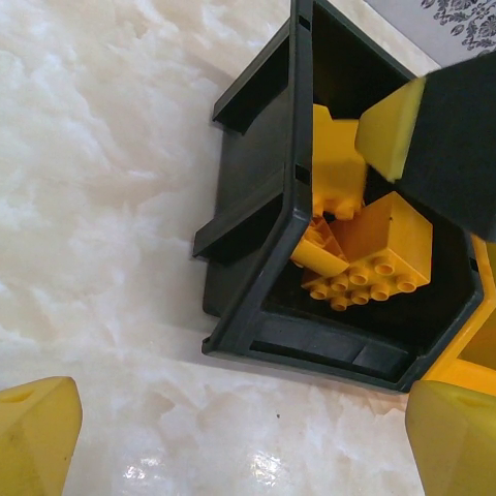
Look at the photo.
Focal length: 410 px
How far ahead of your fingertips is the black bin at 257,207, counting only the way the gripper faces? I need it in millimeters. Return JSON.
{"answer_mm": 79}
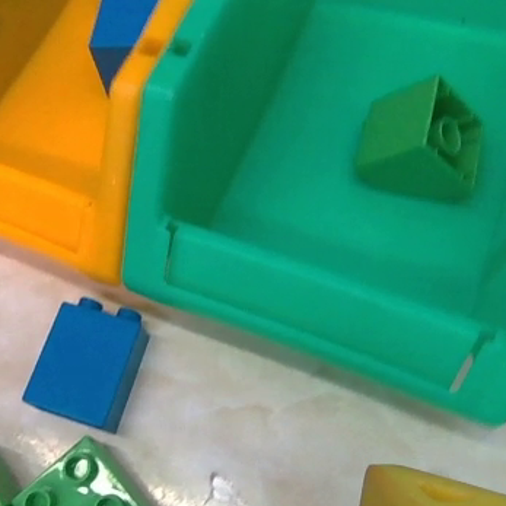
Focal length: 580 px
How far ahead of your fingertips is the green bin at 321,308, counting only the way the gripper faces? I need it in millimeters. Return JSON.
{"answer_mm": 76}
